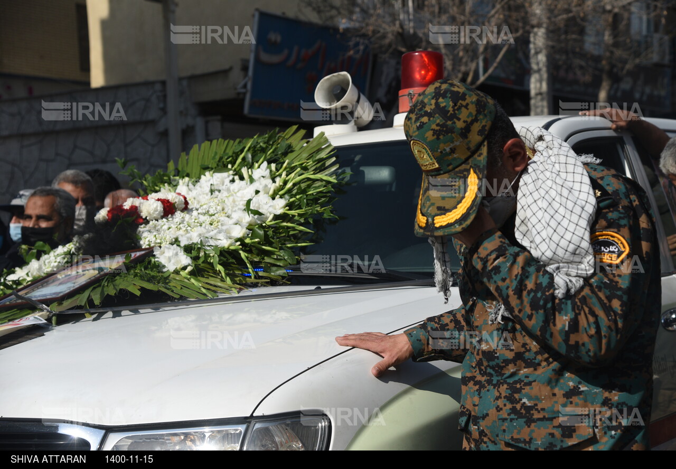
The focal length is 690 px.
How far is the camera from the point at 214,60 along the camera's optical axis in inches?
545

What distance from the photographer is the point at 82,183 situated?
5.73 m

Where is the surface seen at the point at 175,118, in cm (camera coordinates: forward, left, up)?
(1199, 283, 203)

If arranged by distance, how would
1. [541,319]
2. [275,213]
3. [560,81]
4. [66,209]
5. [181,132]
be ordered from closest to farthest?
[541,319], [275,213], [66,209], [181,132], [560,81]

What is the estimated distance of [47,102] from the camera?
1427 cm

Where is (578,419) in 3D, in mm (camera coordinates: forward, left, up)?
(1610, -562, -433)

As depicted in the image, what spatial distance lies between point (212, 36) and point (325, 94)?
35.5ft

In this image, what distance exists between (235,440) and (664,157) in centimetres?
239

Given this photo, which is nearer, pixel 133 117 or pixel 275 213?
pixel 275 213

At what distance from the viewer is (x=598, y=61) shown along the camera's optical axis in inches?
609

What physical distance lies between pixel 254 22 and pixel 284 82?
126cm

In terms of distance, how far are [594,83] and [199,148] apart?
590 inches

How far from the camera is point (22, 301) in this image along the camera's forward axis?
102 inches

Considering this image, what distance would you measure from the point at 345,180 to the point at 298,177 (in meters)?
0.21

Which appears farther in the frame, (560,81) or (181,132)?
(560,81)

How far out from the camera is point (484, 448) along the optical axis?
172 centimetres

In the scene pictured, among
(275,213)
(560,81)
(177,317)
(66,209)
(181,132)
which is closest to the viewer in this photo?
(177,317)

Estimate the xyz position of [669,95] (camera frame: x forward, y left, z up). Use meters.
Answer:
(19.67, -9.48, 3.96)

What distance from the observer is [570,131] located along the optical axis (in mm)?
2816

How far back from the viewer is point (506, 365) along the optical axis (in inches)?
66.3

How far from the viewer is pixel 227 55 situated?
13.6 meters

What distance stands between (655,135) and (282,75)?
9438 mm

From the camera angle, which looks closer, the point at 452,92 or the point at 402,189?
the point at 452,92
